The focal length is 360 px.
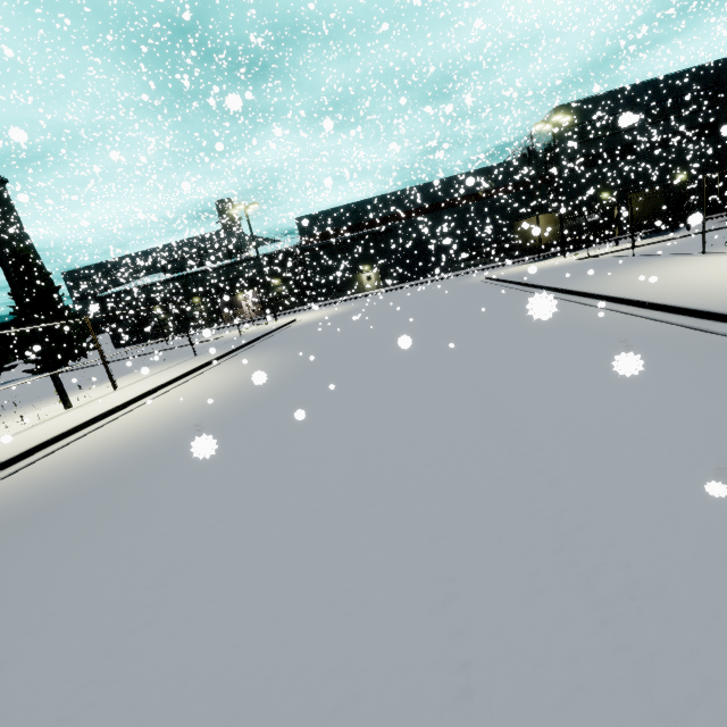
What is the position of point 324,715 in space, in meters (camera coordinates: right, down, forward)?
(-0.24, 2.11, 2.18)

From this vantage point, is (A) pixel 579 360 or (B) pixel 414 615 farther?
(A) pixel 579 360

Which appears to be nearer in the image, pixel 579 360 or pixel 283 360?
pixel 579 360

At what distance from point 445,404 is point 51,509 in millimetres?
6647

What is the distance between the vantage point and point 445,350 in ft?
32.6

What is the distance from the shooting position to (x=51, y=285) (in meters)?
38.3

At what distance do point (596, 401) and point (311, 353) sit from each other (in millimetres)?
10452

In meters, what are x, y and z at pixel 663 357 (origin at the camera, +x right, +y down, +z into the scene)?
(5.10, -0.11, 6.18)

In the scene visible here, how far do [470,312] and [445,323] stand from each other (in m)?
1.67

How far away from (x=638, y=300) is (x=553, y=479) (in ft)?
26.7

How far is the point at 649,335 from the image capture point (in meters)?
7.39

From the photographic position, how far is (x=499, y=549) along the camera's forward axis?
3076mm

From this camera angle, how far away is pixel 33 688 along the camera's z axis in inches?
110

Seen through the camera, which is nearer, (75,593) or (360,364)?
(75,593)

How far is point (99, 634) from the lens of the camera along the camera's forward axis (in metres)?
3.16

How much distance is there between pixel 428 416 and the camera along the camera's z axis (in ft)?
19.7

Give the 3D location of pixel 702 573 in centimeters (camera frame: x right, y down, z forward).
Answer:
(232, 144, 249)

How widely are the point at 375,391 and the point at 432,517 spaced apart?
439 centimetres

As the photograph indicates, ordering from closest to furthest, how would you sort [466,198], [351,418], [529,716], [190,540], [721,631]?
[529,716]
[721,631]
[190,540]
[351,418]
[466,198]

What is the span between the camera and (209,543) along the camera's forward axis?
403 centimetres

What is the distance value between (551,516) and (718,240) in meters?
23.8

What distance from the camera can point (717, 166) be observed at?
130ft

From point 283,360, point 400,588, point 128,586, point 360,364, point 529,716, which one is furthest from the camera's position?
point 283,360
